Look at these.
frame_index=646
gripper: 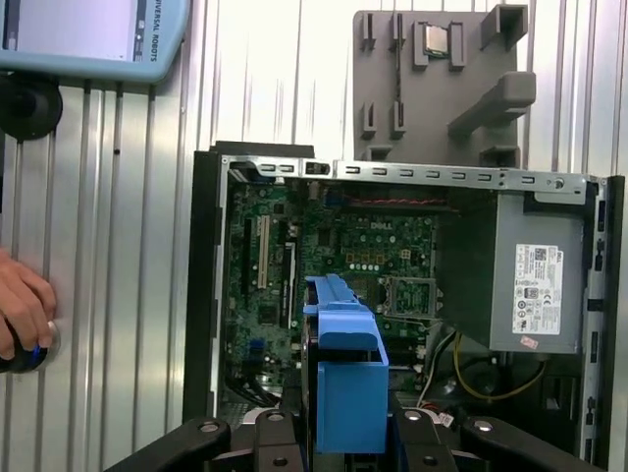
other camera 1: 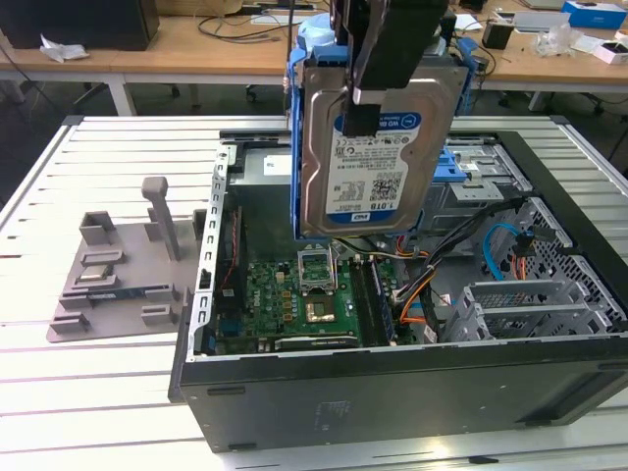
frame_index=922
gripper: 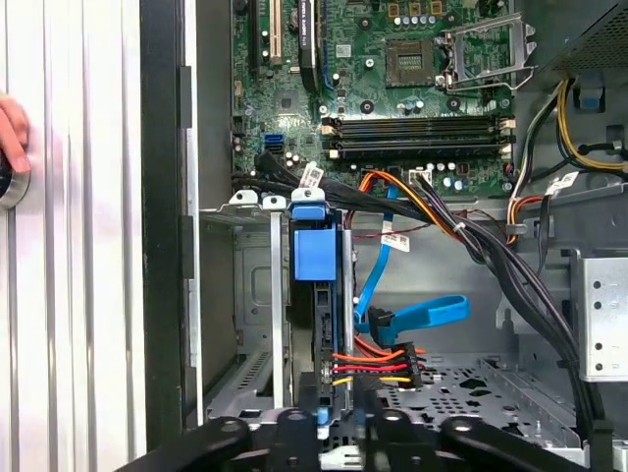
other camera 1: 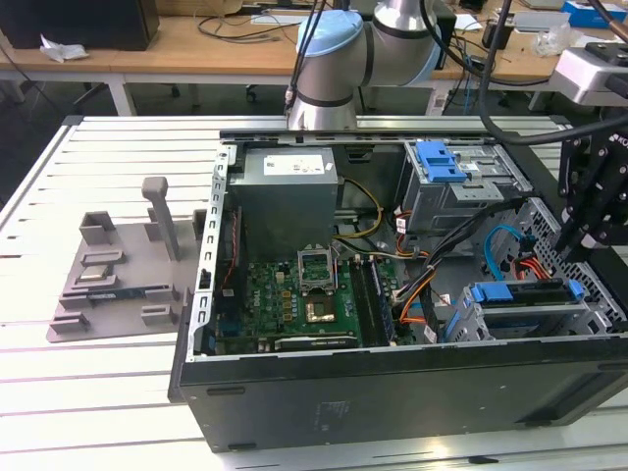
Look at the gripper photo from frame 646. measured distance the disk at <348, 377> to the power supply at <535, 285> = 29.0 centimeters
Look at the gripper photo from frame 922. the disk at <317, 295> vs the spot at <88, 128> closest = the disk at <317, 295>
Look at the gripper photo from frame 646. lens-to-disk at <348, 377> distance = 11.3 centimeters
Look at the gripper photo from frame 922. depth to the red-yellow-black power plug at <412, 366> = 20.9 centimeters
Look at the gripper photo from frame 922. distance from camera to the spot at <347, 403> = 20.8 centimeters
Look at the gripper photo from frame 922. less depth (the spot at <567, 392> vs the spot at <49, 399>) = the spot at <567, 392>
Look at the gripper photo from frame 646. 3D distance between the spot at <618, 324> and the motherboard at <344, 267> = 26.9 centimeters
